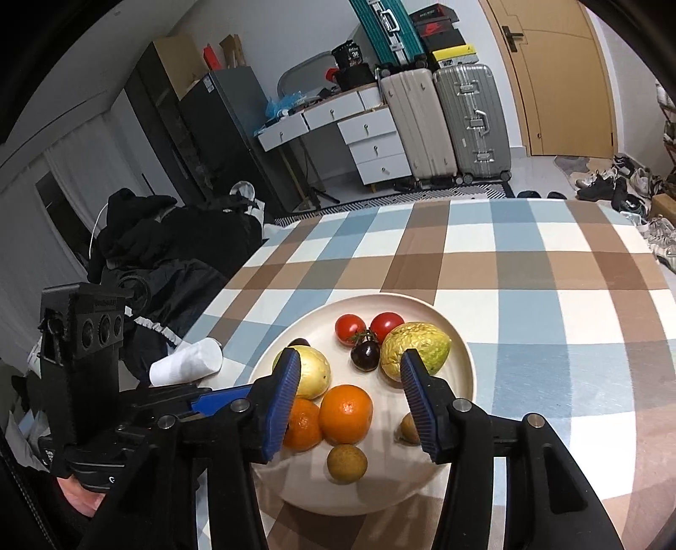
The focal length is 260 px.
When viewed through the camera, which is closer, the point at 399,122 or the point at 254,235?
the point at 254,235

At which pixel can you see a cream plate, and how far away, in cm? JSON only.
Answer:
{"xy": [380, 487], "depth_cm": 14.1}

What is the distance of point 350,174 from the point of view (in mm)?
2141

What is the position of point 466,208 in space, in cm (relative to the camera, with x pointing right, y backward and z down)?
(18.5, -36.8, -13.4)

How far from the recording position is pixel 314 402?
0.703 feet

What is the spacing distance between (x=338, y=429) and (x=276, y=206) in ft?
7.079

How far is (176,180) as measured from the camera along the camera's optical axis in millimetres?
2256

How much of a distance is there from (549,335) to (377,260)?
0.239 metres

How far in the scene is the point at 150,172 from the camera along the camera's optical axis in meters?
2.227

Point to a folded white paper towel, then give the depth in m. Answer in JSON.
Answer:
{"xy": [186, 364], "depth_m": 0.286}

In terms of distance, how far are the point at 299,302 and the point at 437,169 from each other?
151.8 centimetres

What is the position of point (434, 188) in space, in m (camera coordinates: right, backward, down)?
(0.562, -1.566, -0.688)

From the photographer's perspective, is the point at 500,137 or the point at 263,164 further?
the point at 263,164

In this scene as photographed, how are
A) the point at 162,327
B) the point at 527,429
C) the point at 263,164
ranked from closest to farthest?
the point at 527,429 < the point at 162,327 < the point at 263,164

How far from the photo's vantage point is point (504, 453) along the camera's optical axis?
0.063 m

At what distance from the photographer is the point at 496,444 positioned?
0.207 feet

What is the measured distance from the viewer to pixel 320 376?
0.204 metres

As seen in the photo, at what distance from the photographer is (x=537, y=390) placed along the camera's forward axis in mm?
151

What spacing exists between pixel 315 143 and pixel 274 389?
237.4 centimetres
